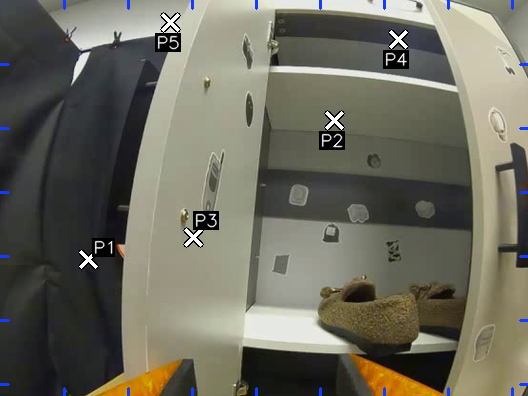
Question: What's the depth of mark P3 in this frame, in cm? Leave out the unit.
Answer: 20.0

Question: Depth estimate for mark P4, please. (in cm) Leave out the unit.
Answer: 50.1

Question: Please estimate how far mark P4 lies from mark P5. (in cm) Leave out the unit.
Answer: 94.5

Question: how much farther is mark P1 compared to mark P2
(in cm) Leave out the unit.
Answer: 23.8

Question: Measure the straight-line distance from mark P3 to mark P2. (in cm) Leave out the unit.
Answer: 52.8

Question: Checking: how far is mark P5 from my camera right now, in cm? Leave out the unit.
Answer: 102.0

